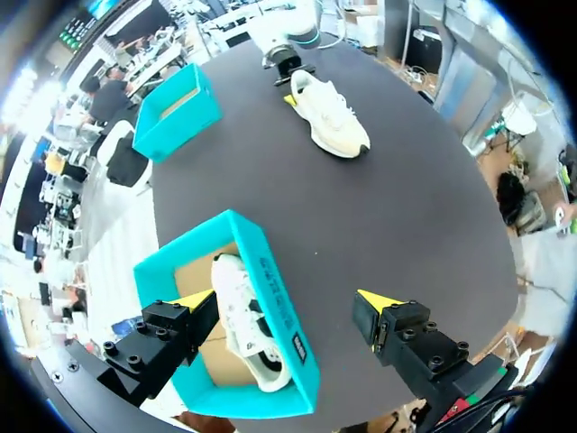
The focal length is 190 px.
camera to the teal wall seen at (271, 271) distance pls 14.0 inches
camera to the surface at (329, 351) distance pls 13.0 inches
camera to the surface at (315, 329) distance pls 13.8 inches
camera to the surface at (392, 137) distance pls 16.1 inches
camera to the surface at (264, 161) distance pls 18.4 inches
